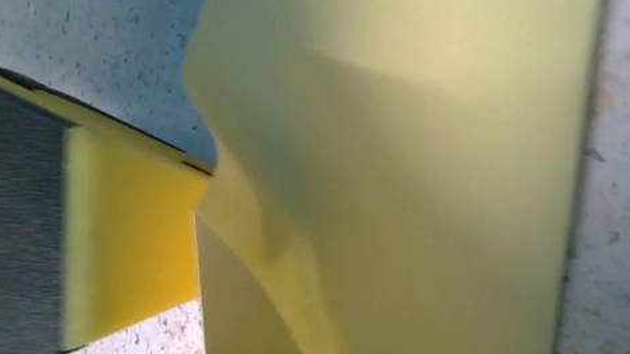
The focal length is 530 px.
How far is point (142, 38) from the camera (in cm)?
18.5
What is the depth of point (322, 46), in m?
0.12
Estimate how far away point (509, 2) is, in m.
0.09
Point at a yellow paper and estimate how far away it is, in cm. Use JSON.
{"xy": [388, 86], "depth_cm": 10.5}
